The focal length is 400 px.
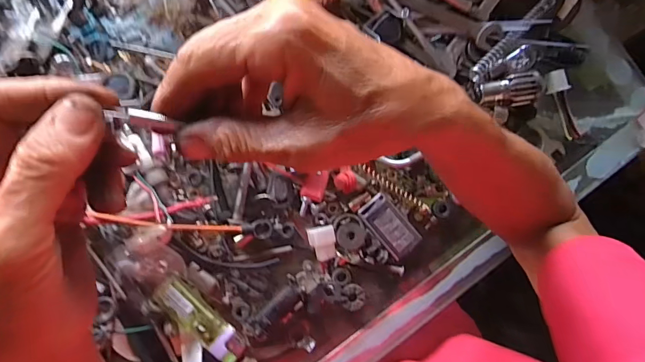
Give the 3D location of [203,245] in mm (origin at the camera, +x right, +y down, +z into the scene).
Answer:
(-99, 54, 333)

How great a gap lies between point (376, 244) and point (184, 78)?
23.4 cm

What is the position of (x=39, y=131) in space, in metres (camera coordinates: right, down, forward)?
(-0.104, -0.018, 0.146)

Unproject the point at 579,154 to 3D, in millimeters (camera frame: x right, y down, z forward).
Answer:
(255, -26, 396)

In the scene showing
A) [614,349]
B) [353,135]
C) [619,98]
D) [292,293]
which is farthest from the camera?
[619,98]

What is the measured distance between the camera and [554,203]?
0.933 ft

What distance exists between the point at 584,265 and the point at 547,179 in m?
0.060

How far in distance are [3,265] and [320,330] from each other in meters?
0.272

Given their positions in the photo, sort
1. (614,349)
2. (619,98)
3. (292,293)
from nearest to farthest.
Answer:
1. (614,349)
2. (292,293)
3. (619,98)

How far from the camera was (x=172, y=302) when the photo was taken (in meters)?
0.303

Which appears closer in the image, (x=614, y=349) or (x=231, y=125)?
(x=231, y=125)

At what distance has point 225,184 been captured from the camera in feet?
1.138

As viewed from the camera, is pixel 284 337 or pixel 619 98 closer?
pixel 284 337

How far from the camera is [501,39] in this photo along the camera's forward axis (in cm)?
36.6

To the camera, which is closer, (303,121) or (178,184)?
(303,121)

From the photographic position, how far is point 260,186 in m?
0.340

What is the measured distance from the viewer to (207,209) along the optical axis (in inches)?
13.34

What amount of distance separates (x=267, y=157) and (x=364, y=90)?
49 mm

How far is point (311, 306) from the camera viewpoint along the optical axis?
335 millimetres

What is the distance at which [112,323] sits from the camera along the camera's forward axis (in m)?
0.287

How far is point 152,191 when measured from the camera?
312 mm

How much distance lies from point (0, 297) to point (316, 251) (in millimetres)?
235

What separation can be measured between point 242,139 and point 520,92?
29.6cm
